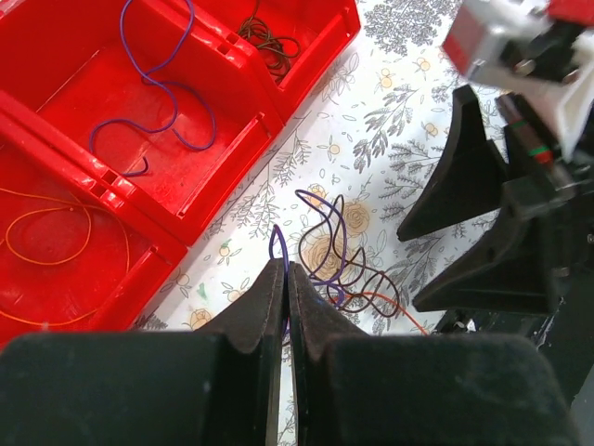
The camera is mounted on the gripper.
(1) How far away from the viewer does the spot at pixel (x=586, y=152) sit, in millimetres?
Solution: around 160mm
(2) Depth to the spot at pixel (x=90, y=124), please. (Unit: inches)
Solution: around 11.5in
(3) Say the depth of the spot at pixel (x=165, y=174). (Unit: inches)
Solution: around 11.6in
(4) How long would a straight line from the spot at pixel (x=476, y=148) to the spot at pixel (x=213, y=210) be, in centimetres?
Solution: around 18.3cm
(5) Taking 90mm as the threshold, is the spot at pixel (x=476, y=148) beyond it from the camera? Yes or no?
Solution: yes
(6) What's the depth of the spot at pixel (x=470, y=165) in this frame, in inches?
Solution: around 9.5in
